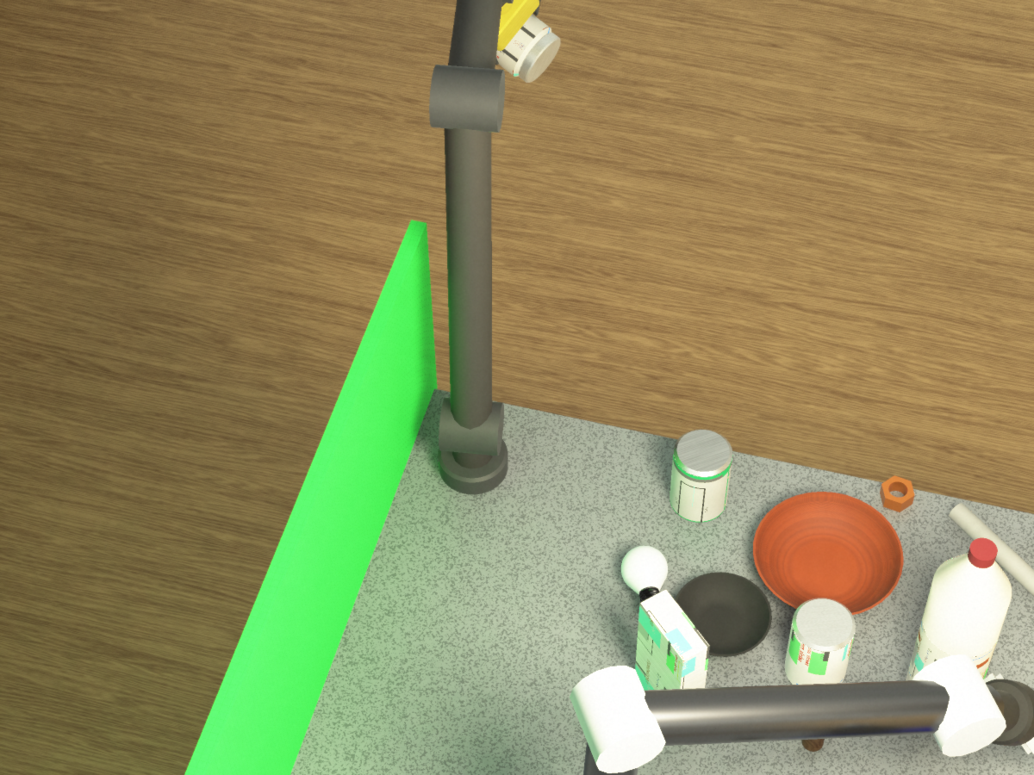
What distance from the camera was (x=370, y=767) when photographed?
2.472m

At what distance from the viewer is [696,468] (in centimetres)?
260.0

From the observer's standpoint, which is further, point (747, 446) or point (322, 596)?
point (747, 446)

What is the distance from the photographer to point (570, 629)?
2.586m

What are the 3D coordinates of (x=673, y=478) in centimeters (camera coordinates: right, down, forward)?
(19.8, 11.5, 264.6)

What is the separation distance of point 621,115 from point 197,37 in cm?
94.8

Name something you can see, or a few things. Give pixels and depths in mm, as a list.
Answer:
- can [819, 642]: 2443 mm

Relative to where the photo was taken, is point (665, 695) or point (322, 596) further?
point (322, 596)

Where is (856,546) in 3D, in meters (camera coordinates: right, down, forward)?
(0.430, 0.202, 2.650)

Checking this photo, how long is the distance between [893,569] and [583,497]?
1.334 feet

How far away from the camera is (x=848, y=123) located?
436.5cm

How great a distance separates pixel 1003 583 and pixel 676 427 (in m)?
1.588

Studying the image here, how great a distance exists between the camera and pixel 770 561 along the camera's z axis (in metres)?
2.627

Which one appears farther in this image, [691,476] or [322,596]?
[691,476]

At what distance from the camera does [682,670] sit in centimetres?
237.3

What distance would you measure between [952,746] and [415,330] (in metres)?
0.871

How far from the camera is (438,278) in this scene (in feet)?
13.491

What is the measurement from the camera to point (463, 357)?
2.548 meters
